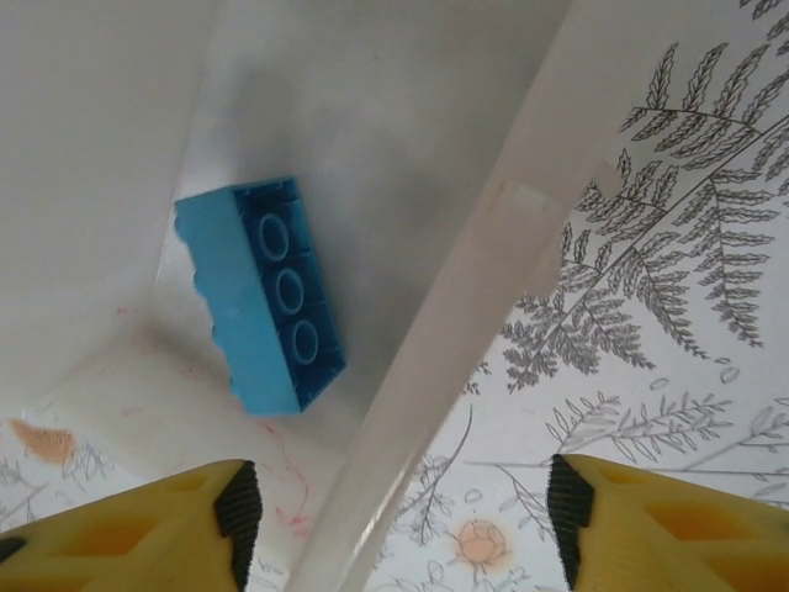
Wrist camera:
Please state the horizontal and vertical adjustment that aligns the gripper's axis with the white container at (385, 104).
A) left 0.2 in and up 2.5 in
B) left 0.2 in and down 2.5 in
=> A
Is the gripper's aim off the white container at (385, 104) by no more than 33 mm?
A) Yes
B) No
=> B
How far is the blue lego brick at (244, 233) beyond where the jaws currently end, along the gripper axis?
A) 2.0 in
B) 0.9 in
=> A
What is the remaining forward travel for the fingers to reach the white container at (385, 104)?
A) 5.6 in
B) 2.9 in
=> B
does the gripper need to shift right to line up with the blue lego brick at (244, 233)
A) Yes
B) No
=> B
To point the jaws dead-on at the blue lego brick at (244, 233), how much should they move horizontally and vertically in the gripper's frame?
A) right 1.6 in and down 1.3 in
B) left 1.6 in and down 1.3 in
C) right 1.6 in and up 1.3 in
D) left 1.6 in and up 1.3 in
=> D
